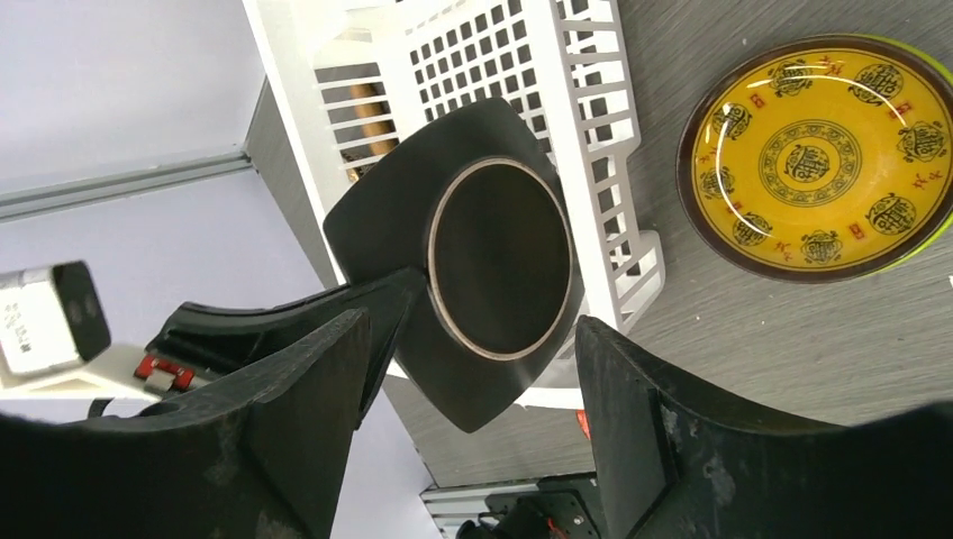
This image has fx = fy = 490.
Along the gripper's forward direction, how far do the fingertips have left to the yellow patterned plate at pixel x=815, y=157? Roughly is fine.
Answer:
16 cm
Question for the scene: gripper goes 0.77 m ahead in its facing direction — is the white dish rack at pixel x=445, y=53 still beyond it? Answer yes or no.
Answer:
No
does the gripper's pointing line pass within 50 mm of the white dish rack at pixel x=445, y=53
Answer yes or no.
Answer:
No
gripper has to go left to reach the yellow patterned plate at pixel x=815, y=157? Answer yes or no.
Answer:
No
